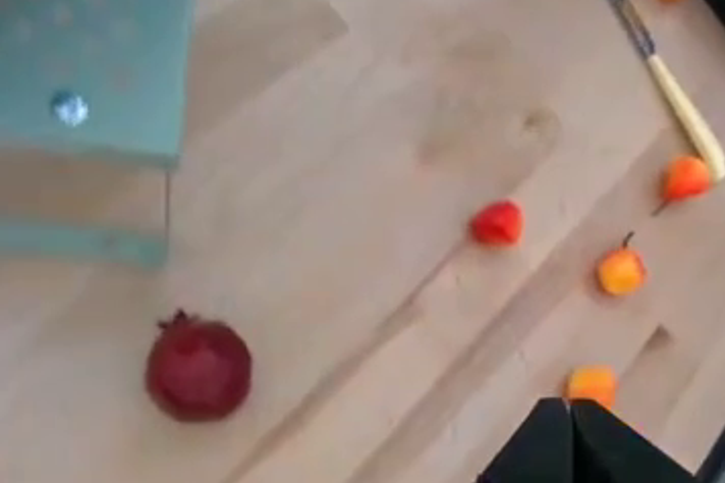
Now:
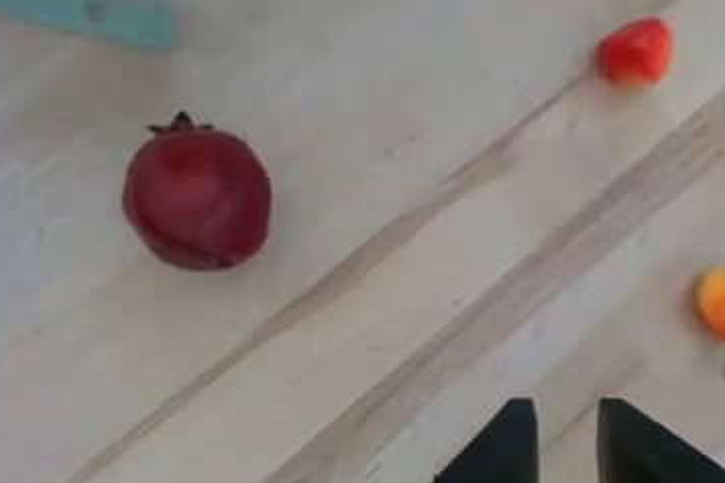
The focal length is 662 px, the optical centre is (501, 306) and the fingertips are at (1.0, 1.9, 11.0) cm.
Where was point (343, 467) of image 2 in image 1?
out of view
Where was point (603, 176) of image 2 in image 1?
[486, 312]
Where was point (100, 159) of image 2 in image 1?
[119, 350]
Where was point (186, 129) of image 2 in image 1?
[185, 323]
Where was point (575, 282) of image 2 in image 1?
[476, 392]
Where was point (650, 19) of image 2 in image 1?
[504, 201]
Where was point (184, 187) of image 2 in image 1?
[190, 365]
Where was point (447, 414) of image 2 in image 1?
out of view
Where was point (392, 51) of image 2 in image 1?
[323, 245]
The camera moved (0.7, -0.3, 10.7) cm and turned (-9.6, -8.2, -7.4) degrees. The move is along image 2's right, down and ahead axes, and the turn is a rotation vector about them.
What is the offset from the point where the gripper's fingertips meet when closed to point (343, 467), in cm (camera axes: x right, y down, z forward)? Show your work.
In image 1: out of view, so can't triangulate
Depth by eye ≈ 27.4 cm
Right of the camera = (x − centre x) × depth ÷ focal length = (343 − 501) × 27.4 ÷ 662 = -6.5 cm
Down from the camera = (y − centre y) × depth ÷ focal length = (467 − 306) × 27.4 ÷ 662 = 6.7 cm
Offset = (right, down, depth) − fingertips = (-6.5, 6.7, 27.4) − (1.0, 1.9, 11.0) = (-7.5, 4.8, 16.4) cm
Would the fingertips close on that exact spot? no
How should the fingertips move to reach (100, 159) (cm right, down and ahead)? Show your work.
In image 1: (119, 350)
Lens distortion: small
With the camera's turn undone = (119, 350) rotated by (9.6, 8.2, 7.4) degrees = (238, 199)
Parallax in x = 238 − 100 = 138 px
Pixels from centre = 238 − 501 = -263 px
Depth = (focal length × move right − pixels from centre × move ahead) ÷ parallax = (662 × 0.7 − (-263) × 10.7) ÷ 138 = (463.4 − (-2814.1)) ÷ 138 = 3277.5 ÷ 138 = 23.8 cm
Right of the camera = (x − centre x) × depth ÷ focal length = (100 − 501) × 23.8 ÷ 662 = -14.4 cm
Down from the camera = (y − centre y) × depth ÷ focal length = (159 − 306) × 23.8 ÷ 662 = -5.3 cm
Offset = (right, down, depth) − fingertips = (-14.4, -5.3, 23.8) − (1.0, 1.9, 11.0) = (-15.4, -7.2, 12.8) cm
Would the fingertips close on that exact spot? no
